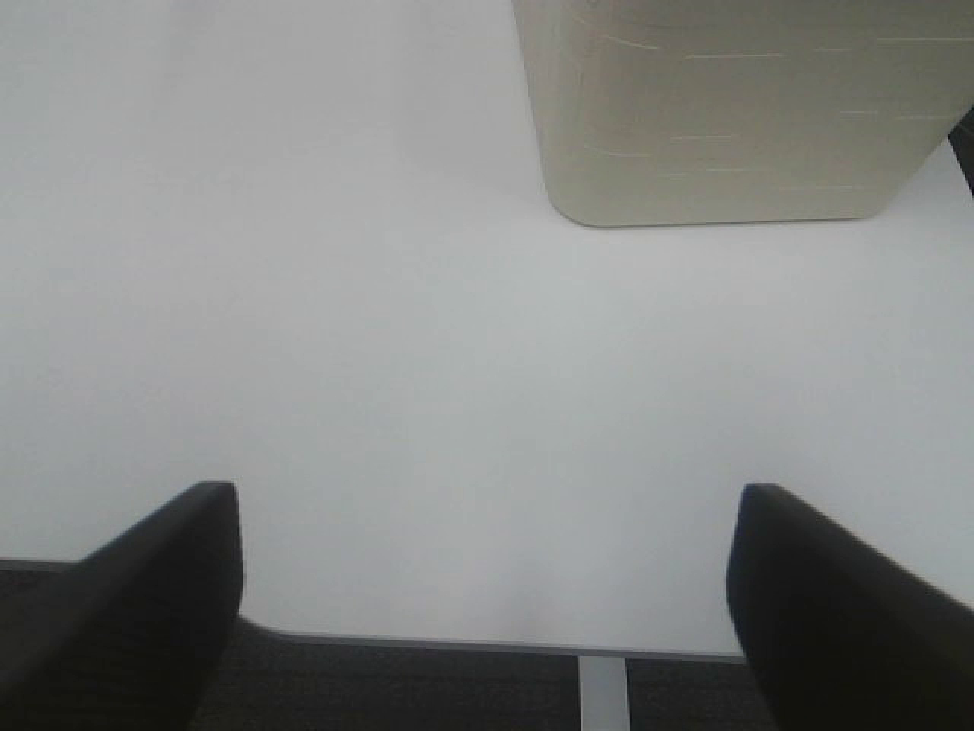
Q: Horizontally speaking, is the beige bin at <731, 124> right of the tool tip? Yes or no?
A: yes
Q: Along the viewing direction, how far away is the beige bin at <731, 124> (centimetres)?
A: 37.5 centimeters
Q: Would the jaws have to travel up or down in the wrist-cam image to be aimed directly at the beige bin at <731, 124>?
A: up
